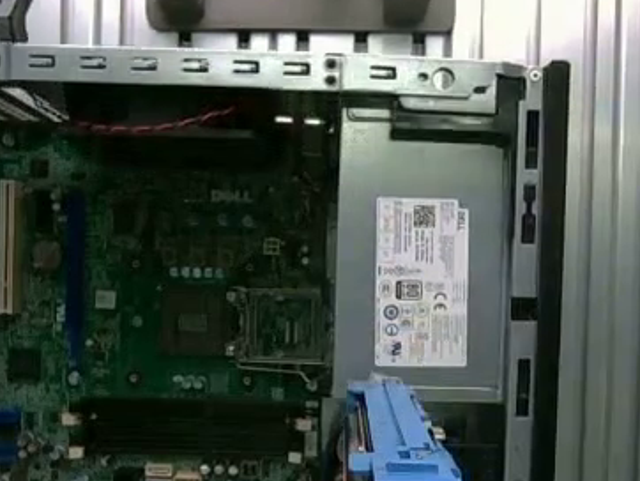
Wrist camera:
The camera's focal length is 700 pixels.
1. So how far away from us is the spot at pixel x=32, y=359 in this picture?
about 473 millimetres
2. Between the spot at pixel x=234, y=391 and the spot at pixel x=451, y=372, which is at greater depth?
the spot at pixel x=234, y=391
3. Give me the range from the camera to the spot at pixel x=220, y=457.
about 461 millimetres
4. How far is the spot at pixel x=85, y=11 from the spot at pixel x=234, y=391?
about 276 millimetres
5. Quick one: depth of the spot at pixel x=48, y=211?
about 479 millimetres
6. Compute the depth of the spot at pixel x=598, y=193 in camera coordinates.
about 477 millimetres
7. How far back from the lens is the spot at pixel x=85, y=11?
about 498 millimetres
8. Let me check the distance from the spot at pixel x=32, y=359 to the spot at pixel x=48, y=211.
about 99 millimetres
